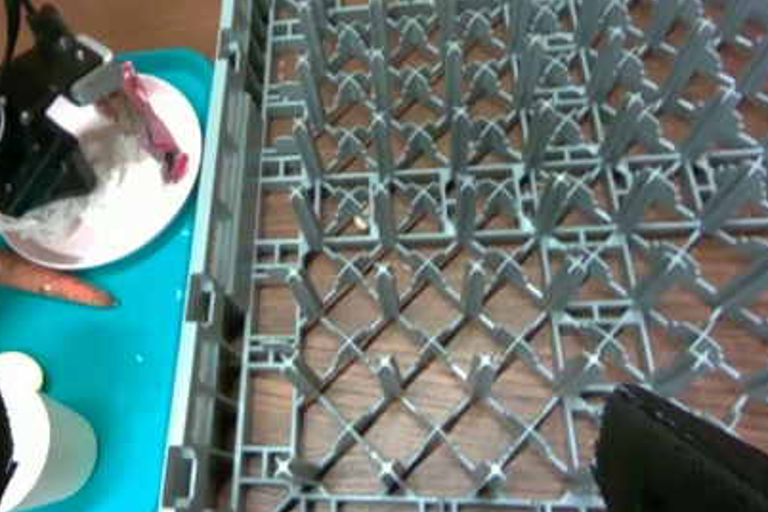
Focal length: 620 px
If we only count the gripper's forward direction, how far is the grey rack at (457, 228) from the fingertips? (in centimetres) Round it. 30 centimetres
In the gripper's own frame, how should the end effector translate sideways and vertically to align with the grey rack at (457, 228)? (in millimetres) 103 millimetres to the right, 128 millimetres down
